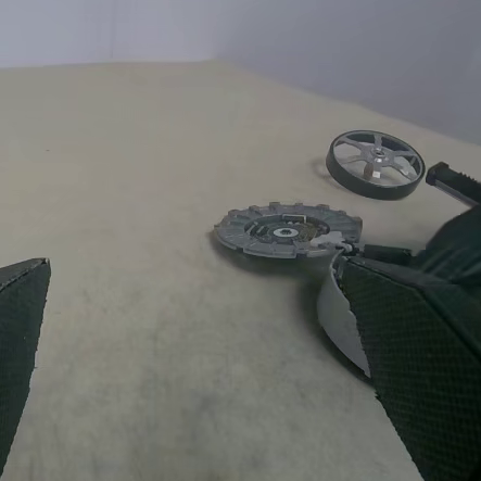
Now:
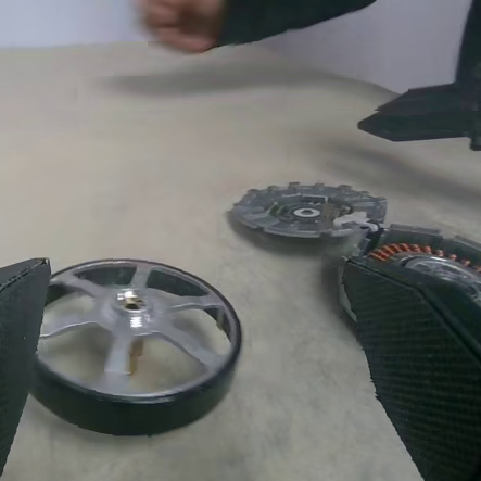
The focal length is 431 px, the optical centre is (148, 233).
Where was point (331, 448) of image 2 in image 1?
[308, 469]
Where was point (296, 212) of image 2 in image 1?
[276, 232]
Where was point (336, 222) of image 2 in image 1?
[312, 242]
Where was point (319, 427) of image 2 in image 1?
[296, 447]
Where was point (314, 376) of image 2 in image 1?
[291, 396]
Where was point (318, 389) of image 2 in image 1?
[295, 409]
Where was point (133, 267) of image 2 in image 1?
moved
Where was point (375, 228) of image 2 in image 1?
[349, 248]
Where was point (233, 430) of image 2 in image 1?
[212, 452]
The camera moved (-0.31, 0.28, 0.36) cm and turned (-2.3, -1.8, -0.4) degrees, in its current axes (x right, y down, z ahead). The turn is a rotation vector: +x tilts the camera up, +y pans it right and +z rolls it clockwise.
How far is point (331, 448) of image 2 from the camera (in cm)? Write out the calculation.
Match in image 1: (308, 469)
Lens distortion: small
Without the rotation = (308, 469) rotated by (2.3, 1.8, 0.4) degrees = (318, 451)
Parallax in x = 318 − 331 = -13 px
Pixels from centre = 318 − 148 = 170 px
Depth = (focal length × move right − pixels from centre × move ahead) / parallax = (431 × (-0.31) − 170 × 0.36) / (-13) = (-133.61 − 61.2) / (-13) = -194.81 / (-13) = 15.0 cm
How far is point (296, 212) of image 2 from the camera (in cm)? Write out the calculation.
Match in image 1: (276, 232)
Lens distortion: small
Without the rotation = (276, 232) rotated by (2.3, 1.8, 0.4) degrees = (291, 216)
Parallax in x = 291 − 296 = -5 px, too small to triangulate
Depth ≈ 26.0 cm
